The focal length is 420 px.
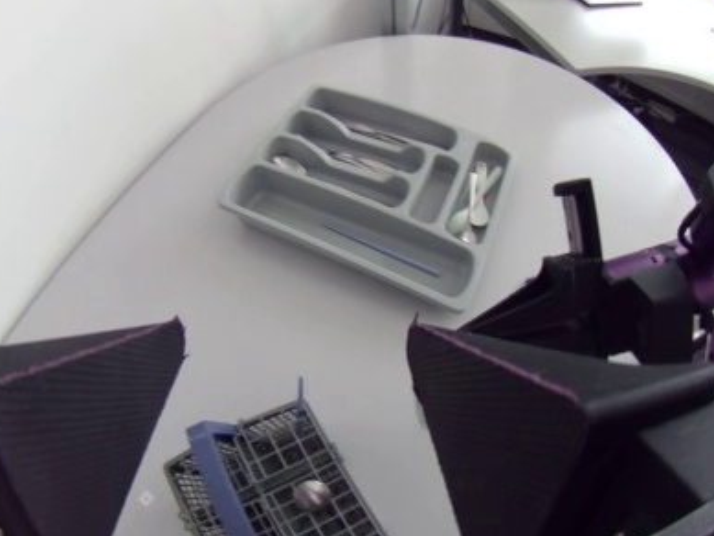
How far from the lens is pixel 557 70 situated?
748 millimetres

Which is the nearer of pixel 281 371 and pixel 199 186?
pixel 281 371

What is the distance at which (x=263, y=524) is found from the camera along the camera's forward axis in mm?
296

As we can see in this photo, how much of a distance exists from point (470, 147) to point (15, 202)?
69.7 centimetres

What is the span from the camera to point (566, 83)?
0.73 m

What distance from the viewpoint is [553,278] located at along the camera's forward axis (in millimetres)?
225

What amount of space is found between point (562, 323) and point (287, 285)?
382mm

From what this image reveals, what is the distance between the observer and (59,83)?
44.3 cm

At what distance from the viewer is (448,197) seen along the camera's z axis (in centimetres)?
54.5

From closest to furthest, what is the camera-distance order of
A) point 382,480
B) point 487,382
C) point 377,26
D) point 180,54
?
point 487,382
point 382,480
point 180,54
point 377,26

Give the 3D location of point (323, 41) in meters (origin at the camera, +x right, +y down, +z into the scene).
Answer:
(-0.077, -0.607, 0.998)

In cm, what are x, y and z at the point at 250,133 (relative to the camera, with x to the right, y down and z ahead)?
(-18.6, -23.8, 69.0)

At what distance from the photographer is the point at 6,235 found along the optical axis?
464 mm

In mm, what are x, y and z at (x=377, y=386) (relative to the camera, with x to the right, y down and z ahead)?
(25, 138, 473)

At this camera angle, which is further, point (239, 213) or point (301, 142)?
point (301, 142)

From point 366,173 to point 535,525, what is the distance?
1.882 ft

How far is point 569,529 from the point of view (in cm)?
4.7

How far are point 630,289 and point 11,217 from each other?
72.2cm

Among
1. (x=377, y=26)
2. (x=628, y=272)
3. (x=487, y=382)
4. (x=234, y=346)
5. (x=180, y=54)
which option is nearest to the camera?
(x=487, y=382)

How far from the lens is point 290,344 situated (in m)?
0.50

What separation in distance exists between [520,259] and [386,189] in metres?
0.21

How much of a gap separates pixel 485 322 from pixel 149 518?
1.458 ft

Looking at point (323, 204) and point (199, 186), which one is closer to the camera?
point (323, 204)
